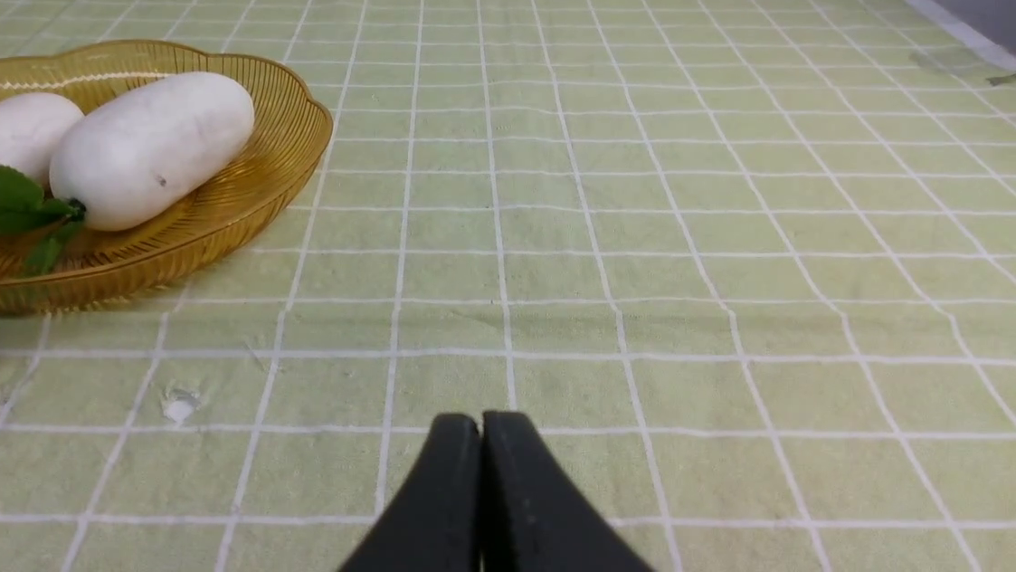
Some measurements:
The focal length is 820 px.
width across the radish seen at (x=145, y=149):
58 mm.
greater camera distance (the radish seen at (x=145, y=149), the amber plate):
The amber plate.
